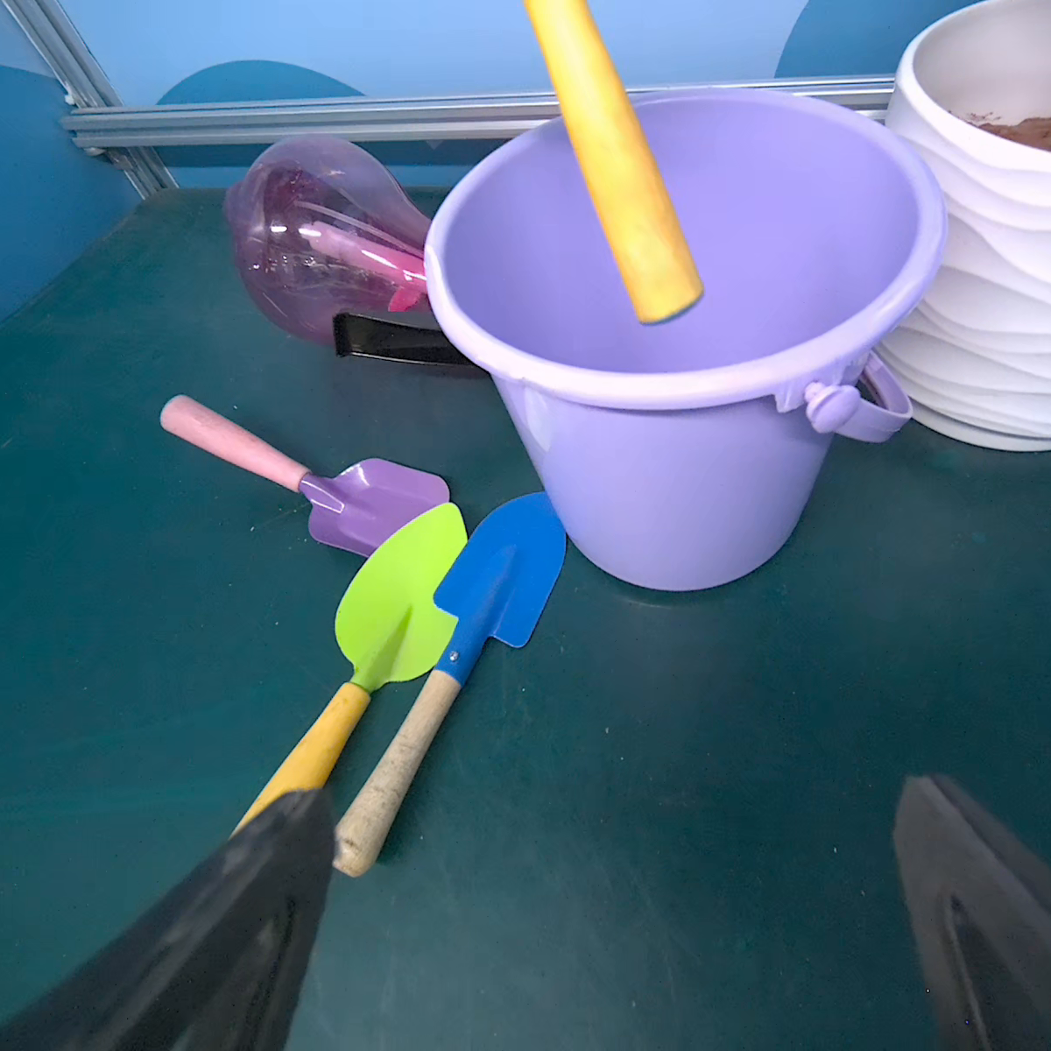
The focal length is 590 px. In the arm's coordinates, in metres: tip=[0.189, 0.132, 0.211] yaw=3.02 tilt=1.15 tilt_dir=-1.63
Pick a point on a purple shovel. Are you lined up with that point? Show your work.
Purple shovel: at (379, 494)
Spot straight below the gripper: (670, 952)
Offset right in the picture ~ -0.183 m
Offset up in the picture ~ 0.246 m
Picture right, in the arm's axes = (cos(yaw), sin(yaw)) = (cos(3.02), sin(3.02)) = (-0.993, 0.121)
Picture up, in the arm's axes = (-sin(yaw), cos(yaw)) = (-0.121, -0.993)
Move = offset right * picture right + offset up * picture up = -0.183 * (-0.993, 0.121) + 0.246 * (-0.121, -0.993) = (0.152, -0.266) m
Goal = tip + move = (0.189, 0.132) + (0.152, -0.266) = (0.341, -0.134) m
Distance to move = sqrt(0.152**2 + (-0.266)**2) = 0.306 m
Lined up (within 0.02 m)? 0.306 >= 0.02, so no
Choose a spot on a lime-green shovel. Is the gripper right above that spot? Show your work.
Lime-green shovel: at (391, 625)
Spot straight below the gripper: (670, 952)
Offset right in the picture ~ -0.154 m
Offset up in the picture ~ 0.149 m
Picture right, in the arm's axes = (cos(yaw), sin(yaw)) = (cos(3.02), sin(3.02)) = (-0.993, 0.121)
Picture up, in the arm's axes = (-sin(yaw), cos(yaw)) = (-0.121, -0.993)
Move = offset right * picture right + offset up * picture up = -0.154 * (-0.993, 0.121) + 0.149 * (-0.121, -0.993) = (0.135, -0.167) m
Goal = tip + move = (0.189, 0.132) + (0.135, -0.167) = (0.324, -0.035) m
Distance to move = sqrt(0.135**2 + (-0.167)**2) = 0.215 m
Lined up (within 0.02 m)? 0.215 >= 0.02, so no
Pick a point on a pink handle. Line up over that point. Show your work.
Pink handle: at (193, 421)
Spot straight below the gripper: (670, 952)
Offset right in the picture ~ -0.299 m
Offset up in the picture ~ 0.272 m
Picture right, in the arm's axes = (cos(yaw), sin(yaw)) = (cos(3.02), sin(3.02)) = (-0.993, 0.121)
Picture up, in the arm's axes = (-sin(yaw), cos(yaw)) = (-0.121, -0.993)
Move = offset right * picture right + offset up * picture up = -0.299 * (-0.993, 0.121) + 0.272 * (-0.121, -0.993) = (0.264, -0.306) m
Goal = tip + move = (0.189, 0.132) + (0.264, -0.306) = (0.453, -0.174) m
Distance to move = sqrt(0.264**2 + (-0.306)**2) = 0.404 m
Lined up before moving (within 0.02 m)? 0.404 >= 0.02, so no
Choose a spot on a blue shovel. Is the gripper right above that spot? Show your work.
Blue shovel: at (496, 588)
Spot straight below the gripper: (670, 952)
Offset right in the picture ~ -0.091 m
Offset up in the picture ~ 0.169 m
Picture right, in the arm's axes = (cos(yaw), sin(yaw)) = (cos(3.02), sin(3.02)) = (-0.993, 0.121)
Picture up, in the arm's axes = (-sin(yaw), cos(yaw)) = (-0.121, -0.993)
Move = offset right * picture right + offset up * picture up = -0.091 * (-0.993, 0.121) + 0.169 * (-0.121, -0.993) = (0.070, -0.179) m
Goal = tip + move = (0.189, 0.132) + (0.070, -0.179) = (0.259, -0.047) m
Distance to move = sqrt(0.070**2 + (-0.179)**2) = 0.192 m
Lined up (within 0.02 m)? 0.192 >= 0.02, so no
